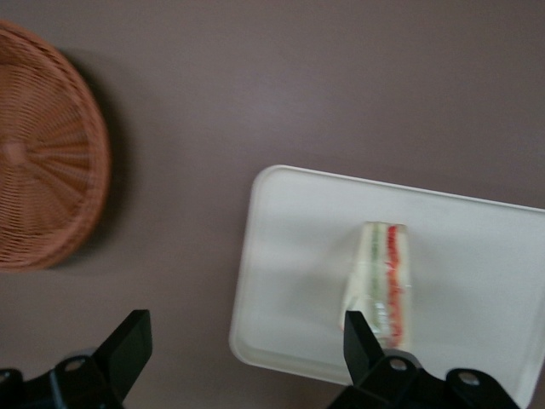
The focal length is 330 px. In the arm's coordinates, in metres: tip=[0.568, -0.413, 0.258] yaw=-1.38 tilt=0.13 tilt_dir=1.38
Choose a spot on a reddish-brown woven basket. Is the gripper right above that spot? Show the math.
Reddish-brown woven basket: at (54, 138)
Spot straight below the gripper: (287, 227)
Gap right in the image: about -0.291 m
Gap up in the image: about 0.114 m
Image right, in the arm's axes = (cos(yaw), sin(yaw)) = (cos(-1.38), sin(-1.38)) = (0.190, -0.982)
Image up, in the arm's axes = (-sin(yaw), cos(yaw)) = (0.982, 0.190)
Move = gap right * image right + gap up * image up = -0.291 * (0.190, -0.982) + 0.114 * (0.982, 0.190) = (0.057, 0.307) m
New position = tip + move = (0.568, -0.413) + (0.057, 0.307) = (0.625, -0.106) m
Distance to move = sqrt(0.057^2 + 0.307^2) = 0.312 m
Lined up (within 0.02 m)? 0.312 >= 0.02, so no
